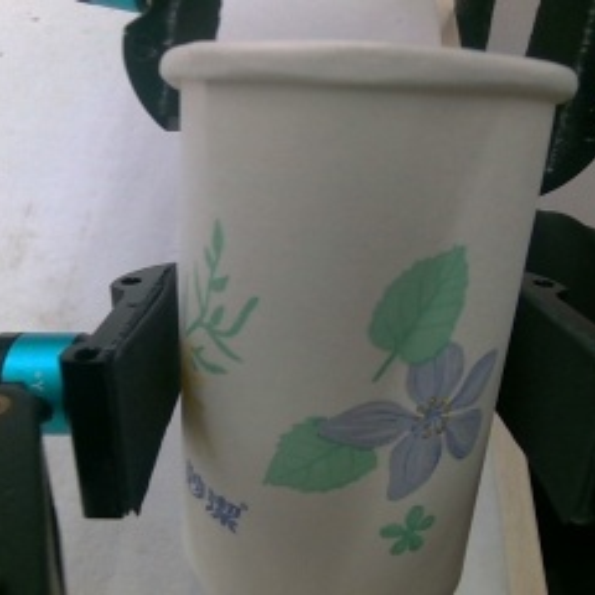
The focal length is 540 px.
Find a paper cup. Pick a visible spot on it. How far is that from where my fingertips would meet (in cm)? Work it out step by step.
Where the fingertips would meet: at (328, 332), depth: about 11.4 cm
Paper cup: at (365, 145), depth: about 5.9 cm
Ahead = object depth - fingertip depth = 5.9 - 11.4 = -5.5 cm
Right of the fingertips: about -0.1 cm
Down from the fingertips: about -2.4 cm
Straight-line distance = sqrt(ahead^2 + right^2 + down^2) = sqrt((-5.5)^2 + (-0.1)^2 + (-2.4)^2) = 6.0 cm
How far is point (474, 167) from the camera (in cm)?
6.2
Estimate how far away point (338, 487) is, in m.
0.075
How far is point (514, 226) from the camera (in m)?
0.070
